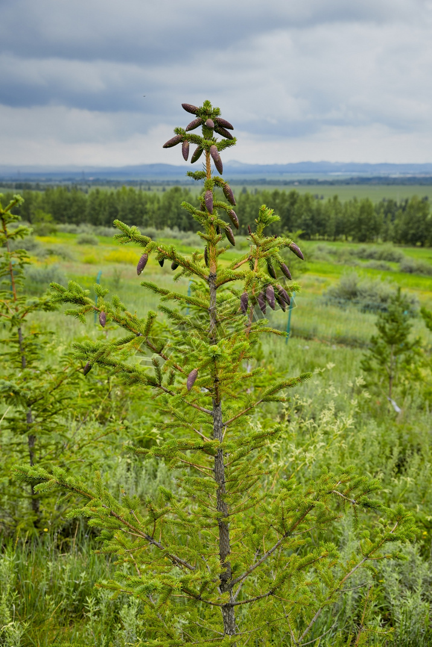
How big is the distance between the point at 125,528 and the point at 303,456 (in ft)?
8.27

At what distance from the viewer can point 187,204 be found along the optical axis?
1834 mm

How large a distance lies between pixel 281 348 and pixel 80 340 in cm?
579

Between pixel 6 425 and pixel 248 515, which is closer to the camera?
pixel 248 515

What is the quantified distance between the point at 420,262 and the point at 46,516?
49801mm

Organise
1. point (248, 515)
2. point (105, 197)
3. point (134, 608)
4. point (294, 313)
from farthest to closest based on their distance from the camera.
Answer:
point (105, 197), point (294, 313), point (248, 515), point (134, 608)

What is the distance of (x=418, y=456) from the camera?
15.7 feet

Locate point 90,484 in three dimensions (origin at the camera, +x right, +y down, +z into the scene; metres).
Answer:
(-1.17, 1.51, 3.91)

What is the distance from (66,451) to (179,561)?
2.11 m

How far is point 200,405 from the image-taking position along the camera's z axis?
229 cm

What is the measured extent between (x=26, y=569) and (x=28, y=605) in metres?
0.31

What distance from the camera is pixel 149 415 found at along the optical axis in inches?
152

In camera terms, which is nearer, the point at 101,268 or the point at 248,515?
the point at 248,515

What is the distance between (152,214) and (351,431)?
7069cm

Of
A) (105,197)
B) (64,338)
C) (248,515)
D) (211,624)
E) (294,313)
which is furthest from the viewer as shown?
(105,197)

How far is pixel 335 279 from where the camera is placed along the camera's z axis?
104 feet

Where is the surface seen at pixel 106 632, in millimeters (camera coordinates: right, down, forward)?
(-680, 1921, 2594)

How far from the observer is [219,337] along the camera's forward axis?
1985 mm

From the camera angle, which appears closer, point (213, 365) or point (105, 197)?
point (213, 365)

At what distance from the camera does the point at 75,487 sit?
5.76 feet

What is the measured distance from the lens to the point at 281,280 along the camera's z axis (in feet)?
13.8

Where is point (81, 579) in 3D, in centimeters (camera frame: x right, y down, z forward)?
(-96, 183, 298)

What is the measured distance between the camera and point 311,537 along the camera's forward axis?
11.8ft
